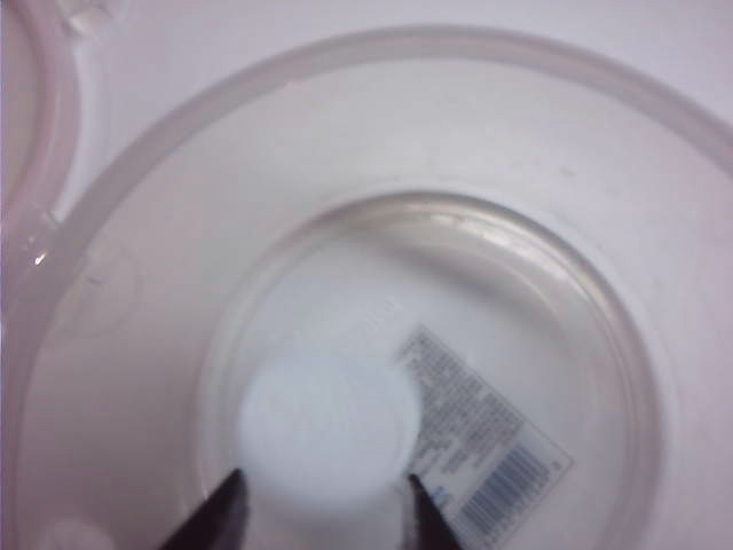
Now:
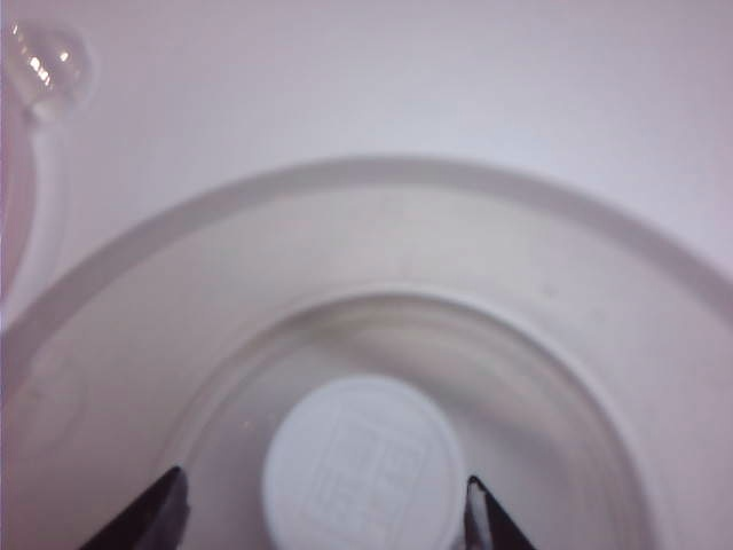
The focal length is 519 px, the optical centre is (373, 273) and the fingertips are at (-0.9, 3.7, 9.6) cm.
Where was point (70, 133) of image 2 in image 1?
[107, 45]
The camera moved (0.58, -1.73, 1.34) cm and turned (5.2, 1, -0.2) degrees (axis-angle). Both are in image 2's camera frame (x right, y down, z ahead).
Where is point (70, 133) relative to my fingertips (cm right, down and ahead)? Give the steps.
In image 1: (107, 45)
Lens distortion: small
With the camera's turn undone = (107, 45) rotated by (-5.2, -1, 0.2) degrees = (106, 97)
Parallax in x = 106 - 70 = 36 px
Pixels from centre = 106 - 373 = -267 px
Depth = (focal length · move right - pixels from centre · move ahead) / parallax = (519 · 0.58 - (-267) · 1.34) / 36 = (301.02 - (-357.78)) / 36 = 658.8 / 36 = 18.3 cm
Right of the camera = (x - centre x) · depth / focal length = (70 - 373) · 18.3 / 519 = -10.7 cm
Down from the camera = (y - centre y) · depth / focal length = (133 - 273) · 18.3 / 519 = -4.9 cm
From the fingertips = (right, down, depth) - fingertips = (-10.7, -4.9, 18.3) - (-0.9, 3.7, 9.6) = (-9.8, -8.6, 8.7) cm
If I closed now, would that point be between the fingertips? no
